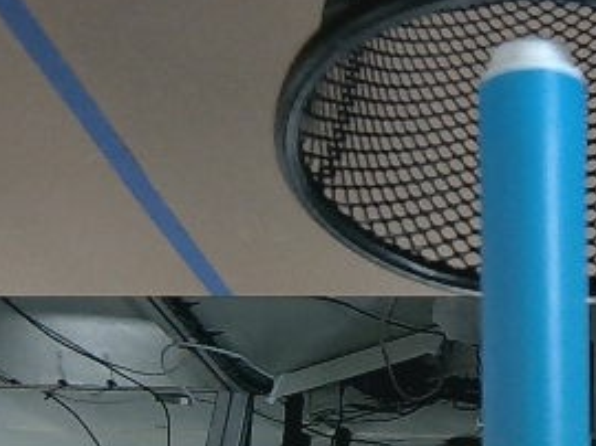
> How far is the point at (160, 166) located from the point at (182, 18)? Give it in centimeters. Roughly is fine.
8 centimeters
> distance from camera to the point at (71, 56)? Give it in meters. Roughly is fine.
0.34 meters
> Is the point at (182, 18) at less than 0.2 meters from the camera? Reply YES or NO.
NO
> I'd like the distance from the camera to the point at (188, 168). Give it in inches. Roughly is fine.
15 inches
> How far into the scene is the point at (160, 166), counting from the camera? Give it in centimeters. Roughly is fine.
38 centimeters
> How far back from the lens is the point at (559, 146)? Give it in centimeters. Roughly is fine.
12 centimeters
